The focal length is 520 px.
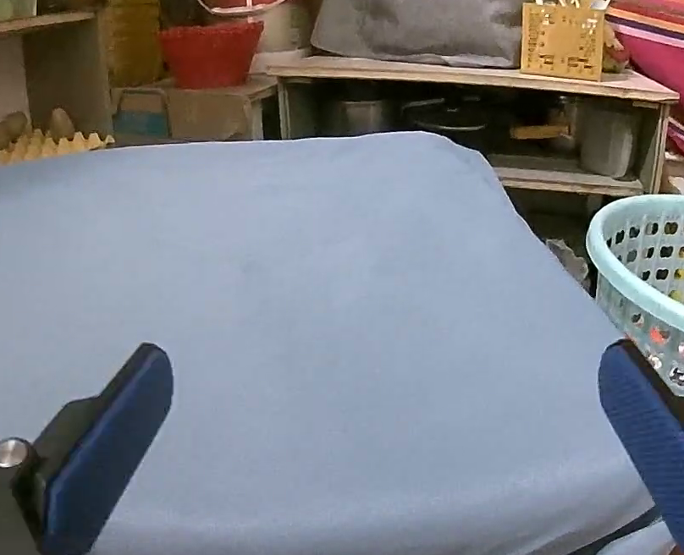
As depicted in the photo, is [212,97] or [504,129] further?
[504,129]

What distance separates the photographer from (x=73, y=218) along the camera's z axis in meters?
0.473

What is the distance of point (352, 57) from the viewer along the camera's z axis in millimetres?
1095

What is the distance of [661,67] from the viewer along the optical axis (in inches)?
39.45

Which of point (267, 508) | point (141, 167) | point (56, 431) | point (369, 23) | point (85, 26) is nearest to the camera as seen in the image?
point (56, 431)

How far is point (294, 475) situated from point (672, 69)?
1.259 meters

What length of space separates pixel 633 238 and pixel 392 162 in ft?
0.948

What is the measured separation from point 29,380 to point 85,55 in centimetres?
89.4

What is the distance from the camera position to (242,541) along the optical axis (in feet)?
0.636

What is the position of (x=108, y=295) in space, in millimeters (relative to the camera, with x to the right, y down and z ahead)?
(-170, 18, 355)

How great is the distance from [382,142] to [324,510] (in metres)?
0.533

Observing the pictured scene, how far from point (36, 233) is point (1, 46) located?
2.615 ft

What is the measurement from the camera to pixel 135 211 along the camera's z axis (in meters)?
0.483

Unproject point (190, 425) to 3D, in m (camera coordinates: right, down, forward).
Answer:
(-0.076, 0.076, 0.248)

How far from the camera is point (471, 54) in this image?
915 mm

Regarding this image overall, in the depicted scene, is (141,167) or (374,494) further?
(141,167)

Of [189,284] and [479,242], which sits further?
[479,242]

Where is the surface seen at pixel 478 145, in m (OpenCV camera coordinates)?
(0.274, -0.262, 0.996)

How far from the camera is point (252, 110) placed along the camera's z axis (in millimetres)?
900

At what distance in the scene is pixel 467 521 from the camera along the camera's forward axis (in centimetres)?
19.9

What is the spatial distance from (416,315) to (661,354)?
0.545 feet

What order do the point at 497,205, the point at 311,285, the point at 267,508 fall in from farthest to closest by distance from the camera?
the point at 497,205 > the point at 311,285 > the point at 267,508

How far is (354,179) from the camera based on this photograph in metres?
0.549
